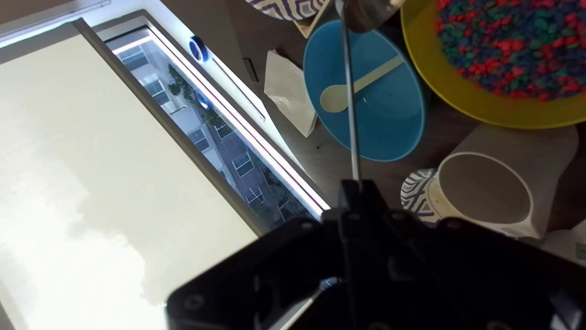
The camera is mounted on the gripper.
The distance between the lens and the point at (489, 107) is 28.4 cm.
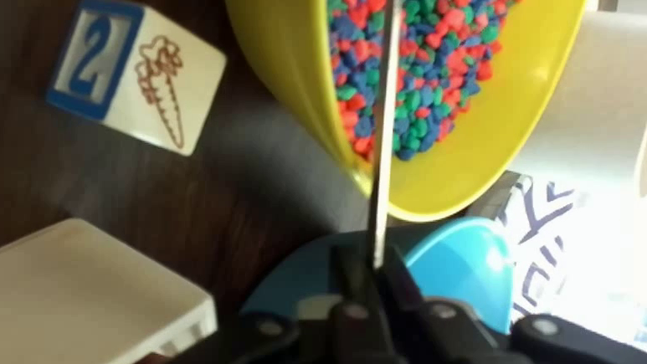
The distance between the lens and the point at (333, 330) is 12.0 cm.
